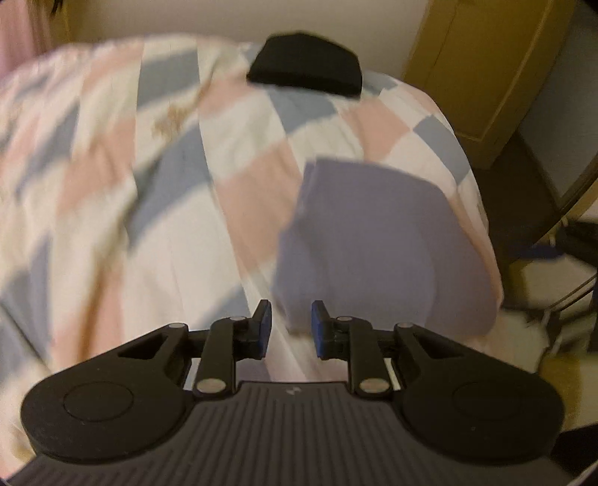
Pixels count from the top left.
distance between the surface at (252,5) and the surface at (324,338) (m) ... 1.599
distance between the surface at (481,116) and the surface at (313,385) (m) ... 1.699
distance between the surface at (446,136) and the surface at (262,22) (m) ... 1.262
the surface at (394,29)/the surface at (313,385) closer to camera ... surface at (313,385)
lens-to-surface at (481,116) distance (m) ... 1.192
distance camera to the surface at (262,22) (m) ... 1.137
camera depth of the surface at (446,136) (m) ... 0.460
